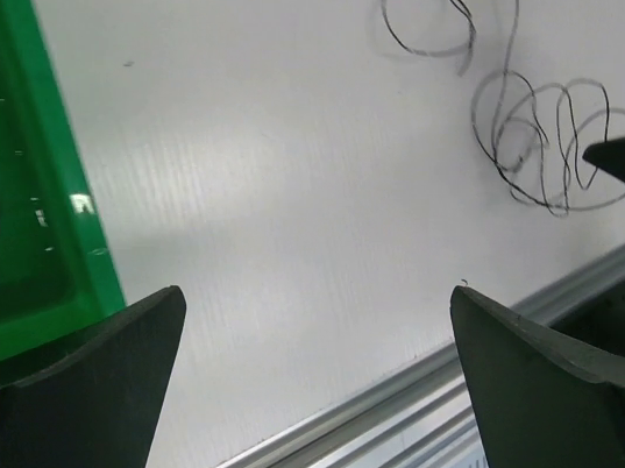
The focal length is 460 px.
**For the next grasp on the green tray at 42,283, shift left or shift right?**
Left.

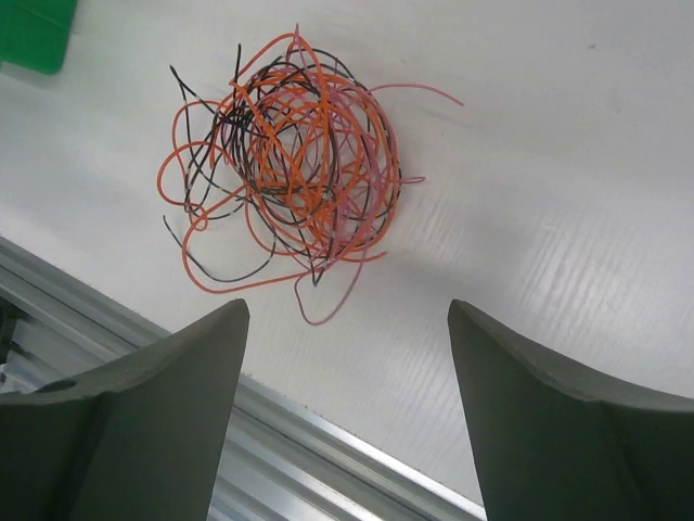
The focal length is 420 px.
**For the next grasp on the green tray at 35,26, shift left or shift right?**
Left.

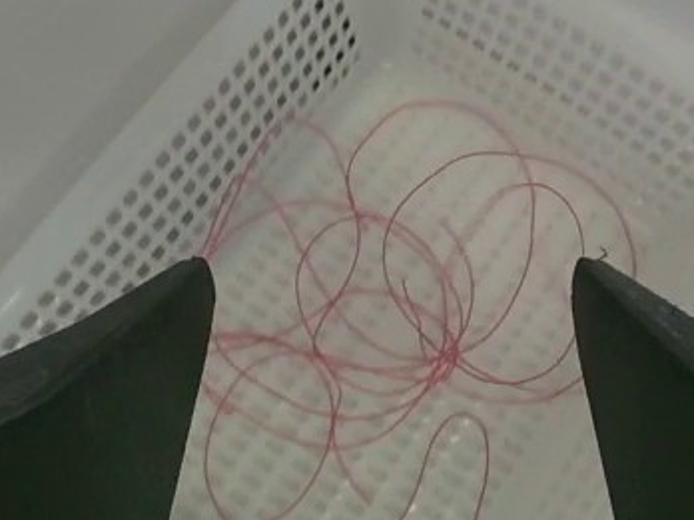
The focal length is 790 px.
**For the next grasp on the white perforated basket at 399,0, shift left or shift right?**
Right.

